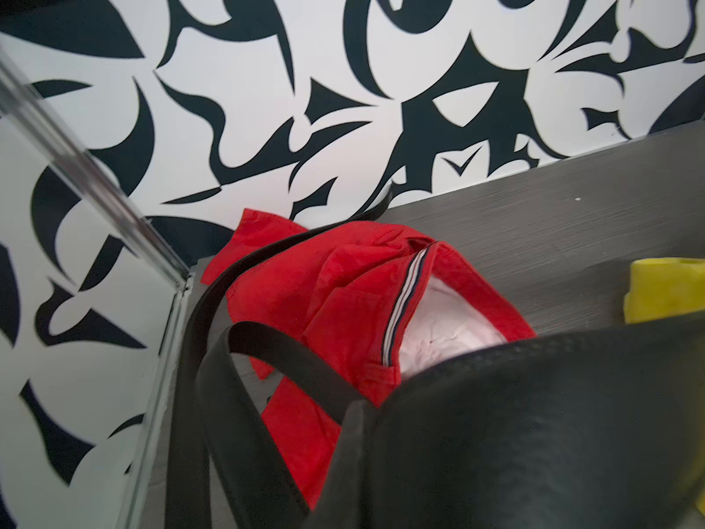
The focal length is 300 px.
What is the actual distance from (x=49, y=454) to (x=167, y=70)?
442mm

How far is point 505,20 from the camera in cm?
41.6

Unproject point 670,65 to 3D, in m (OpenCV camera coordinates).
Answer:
(0.582, -0.341, 0.497)

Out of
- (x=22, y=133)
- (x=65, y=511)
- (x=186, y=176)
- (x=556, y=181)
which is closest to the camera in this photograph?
(x=65, y=511)

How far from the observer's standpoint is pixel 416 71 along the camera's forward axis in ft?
1.46

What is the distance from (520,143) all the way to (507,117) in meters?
0.07

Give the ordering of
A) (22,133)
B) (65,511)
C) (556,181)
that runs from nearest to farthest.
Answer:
(65,511) < (22,133) < (556,181)

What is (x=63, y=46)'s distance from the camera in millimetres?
364

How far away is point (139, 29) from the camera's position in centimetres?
36.3

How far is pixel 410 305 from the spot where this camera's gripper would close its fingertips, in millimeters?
190

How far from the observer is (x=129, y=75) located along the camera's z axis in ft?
1.29

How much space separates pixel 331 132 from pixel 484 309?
35.1cm

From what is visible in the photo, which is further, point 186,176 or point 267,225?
point 267,225

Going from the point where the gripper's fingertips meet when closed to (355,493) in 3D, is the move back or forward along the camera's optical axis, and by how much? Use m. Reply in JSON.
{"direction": "back", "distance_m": 0.031}

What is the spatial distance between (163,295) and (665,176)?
93.3 cm

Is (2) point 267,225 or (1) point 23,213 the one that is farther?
(2) point 267,225

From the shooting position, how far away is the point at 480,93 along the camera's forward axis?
18.98 inches

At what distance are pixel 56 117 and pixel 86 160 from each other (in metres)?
0.06

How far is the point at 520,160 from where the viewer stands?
57.8cm

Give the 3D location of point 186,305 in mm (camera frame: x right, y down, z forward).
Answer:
(-304, 69, 563)

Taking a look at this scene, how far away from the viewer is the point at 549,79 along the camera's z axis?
483 millimetres

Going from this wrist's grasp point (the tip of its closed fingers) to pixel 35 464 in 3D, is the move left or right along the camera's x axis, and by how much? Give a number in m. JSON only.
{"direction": "left", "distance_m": 0.329}

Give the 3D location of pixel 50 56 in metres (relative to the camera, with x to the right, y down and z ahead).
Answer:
(-0.364, -0.236, 0.368)

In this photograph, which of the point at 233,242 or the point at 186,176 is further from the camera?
the point at 233,242

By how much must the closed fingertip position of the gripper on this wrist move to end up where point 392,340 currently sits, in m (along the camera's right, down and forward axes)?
(0.033, 0.018, 0.180)

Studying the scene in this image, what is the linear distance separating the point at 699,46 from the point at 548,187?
34.3cm

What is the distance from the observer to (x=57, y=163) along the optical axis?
0.42 metres
